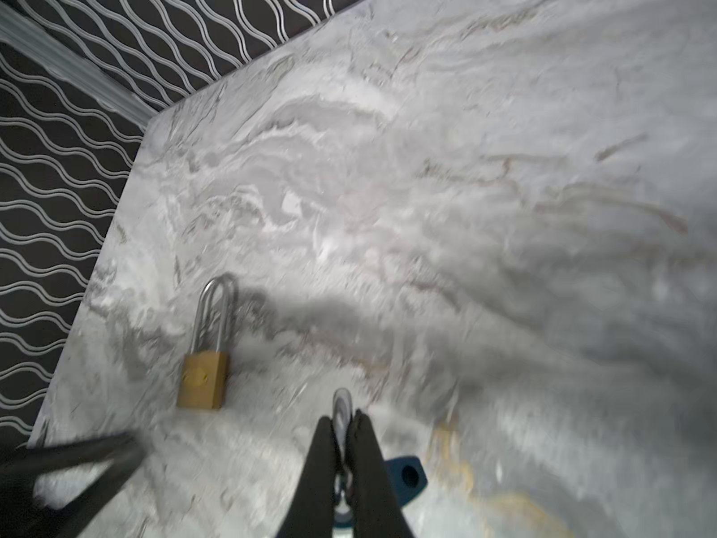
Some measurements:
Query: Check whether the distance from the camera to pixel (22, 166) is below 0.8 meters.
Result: Yep.
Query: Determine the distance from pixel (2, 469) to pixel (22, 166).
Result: ~0.606 meters.
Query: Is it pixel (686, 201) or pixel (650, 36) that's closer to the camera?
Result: Pixel (686, 201).
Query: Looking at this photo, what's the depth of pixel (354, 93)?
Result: ~0.282 meters.
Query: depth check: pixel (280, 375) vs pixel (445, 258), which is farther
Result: Pixel (280, 375).
